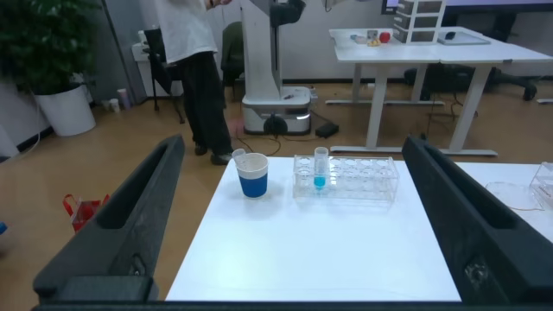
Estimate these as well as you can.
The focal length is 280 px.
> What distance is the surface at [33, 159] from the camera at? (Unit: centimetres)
229.2
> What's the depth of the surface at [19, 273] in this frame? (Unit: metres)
1.370
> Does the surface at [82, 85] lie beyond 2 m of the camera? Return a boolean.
True
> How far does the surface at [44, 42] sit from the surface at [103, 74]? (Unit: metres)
0.910
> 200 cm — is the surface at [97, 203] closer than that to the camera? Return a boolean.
True
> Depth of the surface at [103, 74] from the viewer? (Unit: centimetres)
298.0
